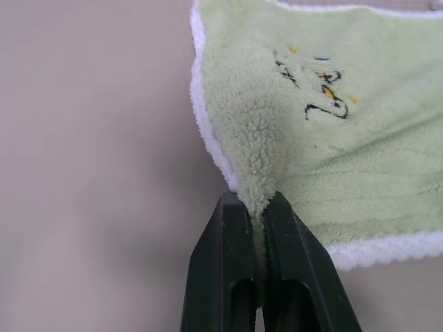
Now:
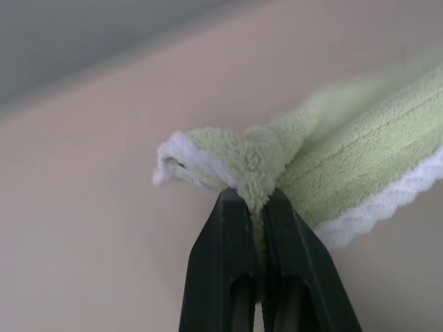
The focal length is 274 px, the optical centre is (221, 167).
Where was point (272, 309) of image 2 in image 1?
on the gripper
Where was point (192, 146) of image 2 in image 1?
moved
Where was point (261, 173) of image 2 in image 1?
moved
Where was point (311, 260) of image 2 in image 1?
on the gripper
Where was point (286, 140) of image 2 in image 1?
moved
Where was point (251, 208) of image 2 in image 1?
moved
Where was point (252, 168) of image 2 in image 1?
moved
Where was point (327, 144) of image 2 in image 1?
moved
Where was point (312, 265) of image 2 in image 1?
on the gripper
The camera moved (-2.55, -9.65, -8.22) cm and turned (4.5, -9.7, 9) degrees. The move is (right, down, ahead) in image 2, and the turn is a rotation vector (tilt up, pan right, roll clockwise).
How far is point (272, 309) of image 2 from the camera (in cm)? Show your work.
In image 1: it moves with the camera, so can't triangulate
Depth ≈ 6.3 cm
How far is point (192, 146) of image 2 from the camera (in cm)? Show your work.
In image 1: it moved, so can't triangulate
Depth ≈ 8.3 cm
